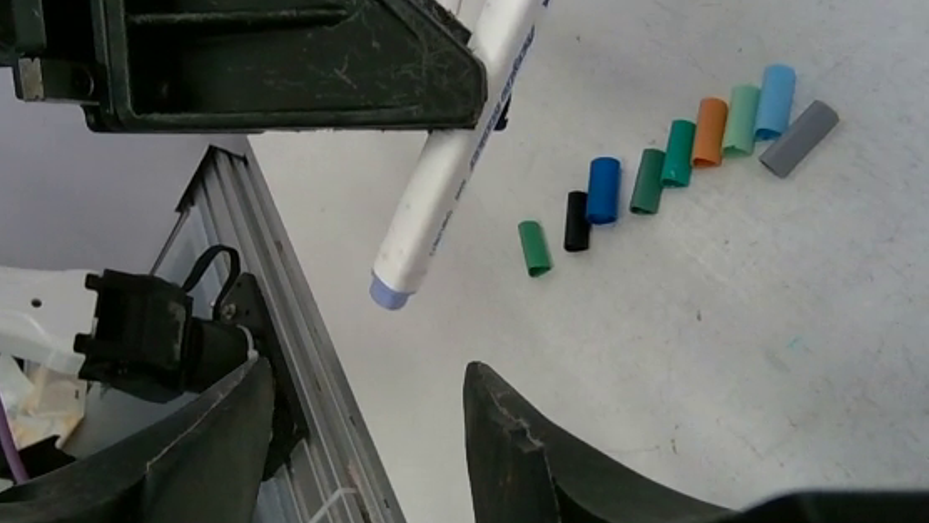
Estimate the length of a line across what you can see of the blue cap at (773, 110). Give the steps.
True span ≈ 3.3 cm
Endpoints: (769, 139), (781, 65)
Span in the image = √((781 - 769)² + (139 - 65)²) = 75 px
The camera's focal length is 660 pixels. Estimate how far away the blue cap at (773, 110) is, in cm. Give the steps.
Distance = focal length · true span / span in the image = 660 · 3.3 / 75 = 29.0 cm
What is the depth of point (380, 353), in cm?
44.7
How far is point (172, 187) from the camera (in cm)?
77.7
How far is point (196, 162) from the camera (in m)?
0.770
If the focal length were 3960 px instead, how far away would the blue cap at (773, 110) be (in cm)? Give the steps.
Distance = focal length · true span / span in the image = 3960 · 3.3 / 75 = 174.2 cm
